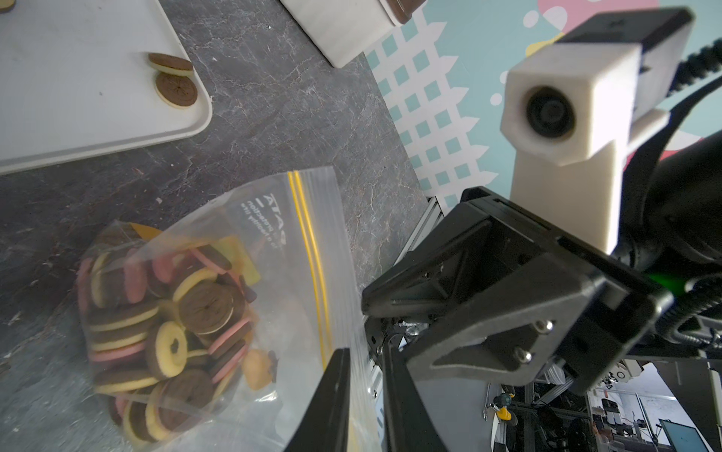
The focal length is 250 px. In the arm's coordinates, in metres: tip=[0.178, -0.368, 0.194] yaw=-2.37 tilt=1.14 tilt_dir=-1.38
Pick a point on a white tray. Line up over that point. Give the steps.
White tray: at (81, 104)
Spot straight below the gripper: (191, 347)
Error right in the image ≈ -0.108 m
Error up in the image ≈ 0.151 m
Image right, in the arm's axes = (cos(yaw), sin(yaw)) = (cos(-2.37), sin(-2.37)) = (-0.717, -0.697)
Image up, in the arm's axes = (-sin(yaw), cos(yaw)) = (0.697, -0.717)
Move = error right × image right + error up × image up = -0.108 × (-0.717, -0.697) + 0.151 × (0.697, -0.717) = (0.183, -0.033) m
Goal = tip + move = (0.178, -0.368) + (0.183, -0.033) = (0.361, -0.401) m
Length of the move = √(0.183² + (-0.033)²) = 0.186 m
Lined up before the move (within 0.02 m)? 0.186 ≥ 0.02, so no
